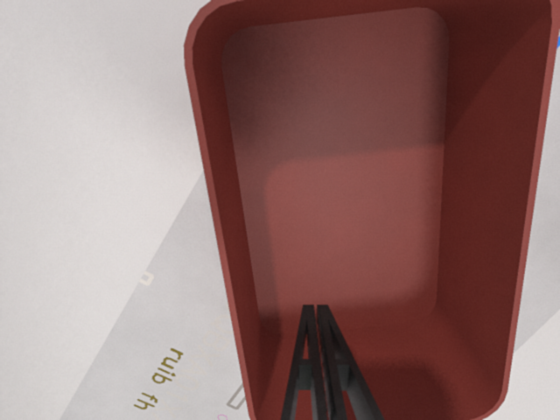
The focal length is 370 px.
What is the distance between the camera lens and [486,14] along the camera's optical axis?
0.489ft

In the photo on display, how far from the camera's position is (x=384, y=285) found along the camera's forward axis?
23.6cm

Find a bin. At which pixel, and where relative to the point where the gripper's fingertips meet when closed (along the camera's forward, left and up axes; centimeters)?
(374, 186), offset (9.8, -4.3, 4.4)

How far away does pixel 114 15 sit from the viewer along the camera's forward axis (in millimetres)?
183

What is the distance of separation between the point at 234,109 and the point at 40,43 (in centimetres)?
10.1

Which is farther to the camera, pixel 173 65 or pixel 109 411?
pixel 109 411

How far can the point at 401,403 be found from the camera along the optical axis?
0.19 metres

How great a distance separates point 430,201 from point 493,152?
6.2 centimetres

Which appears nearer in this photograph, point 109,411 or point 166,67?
point 166,67

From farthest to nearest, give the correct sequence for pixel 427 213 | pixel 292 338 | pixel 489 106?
1. pixel 292 338
2. pixel 427 213
3. pixel 489 106

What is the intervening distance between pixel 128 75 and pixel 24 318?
0.17 m

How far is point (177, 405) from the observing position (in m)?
0.27

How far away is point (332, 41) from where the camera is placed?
0.608 ft

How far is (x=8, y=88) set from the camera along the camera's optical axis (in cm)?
19.4

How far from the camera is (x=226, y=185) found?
16.2 cm

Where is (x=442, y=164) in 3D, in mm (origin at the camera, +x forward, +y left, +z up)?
(208, -91, 26)

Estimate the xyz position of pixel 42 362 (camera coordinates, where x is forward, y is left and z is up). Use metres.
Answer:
(0.256, 0.163, -0.105)

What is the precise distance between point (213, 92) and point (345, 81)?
0.07 meters
